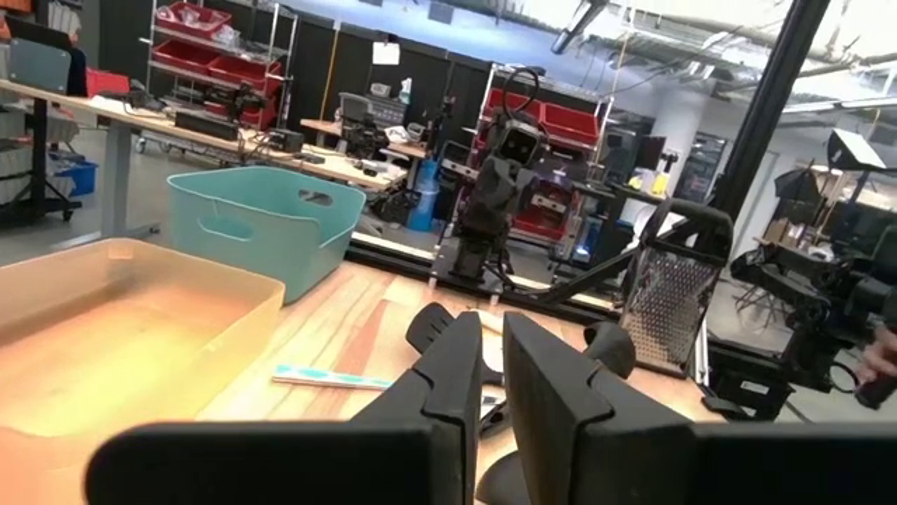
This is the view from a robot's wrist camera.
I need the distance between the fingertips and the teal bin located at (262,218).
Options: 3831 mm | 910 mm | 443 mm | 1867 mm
443 mm
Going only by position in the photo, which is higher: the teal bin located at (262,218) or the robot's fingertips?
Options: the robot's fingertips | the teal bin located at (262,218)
the teal bin located at (262,218)
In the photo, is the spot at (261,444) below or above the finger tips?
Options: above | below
below
